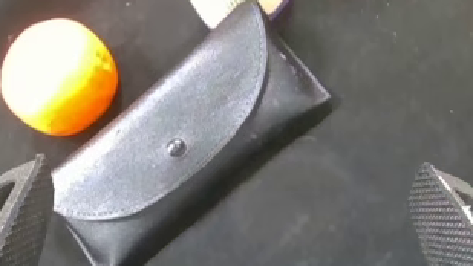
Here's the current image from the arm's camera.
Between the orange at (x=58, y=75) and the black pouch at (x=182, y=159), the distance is 10 centimeters.
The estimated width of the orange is 7 centimeters.
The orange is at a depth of 31 centimeters.
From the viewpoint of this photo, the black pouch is 26 centimeters away.
